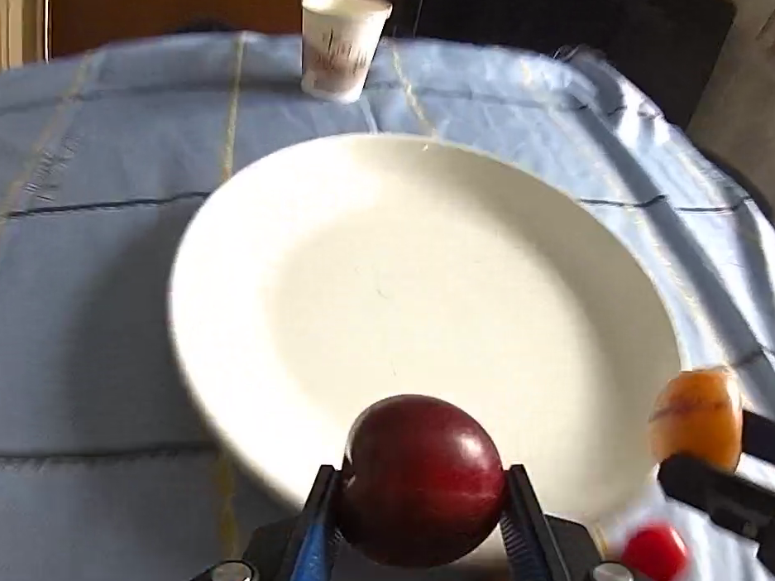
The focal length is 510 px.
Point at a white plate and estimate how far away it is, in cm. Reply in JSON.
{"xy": [296, 241], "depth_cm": 26.3}
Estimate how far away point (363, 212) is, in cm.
29.1
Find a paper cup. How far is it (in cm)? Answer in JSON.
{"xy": [343, 46], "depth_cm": 34.4}
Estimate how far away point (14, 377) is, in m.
0.19
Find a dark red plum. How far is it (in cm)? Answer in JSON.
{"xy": [424, 493], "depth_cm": 10.0}
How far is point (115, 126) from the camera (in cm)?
31.2
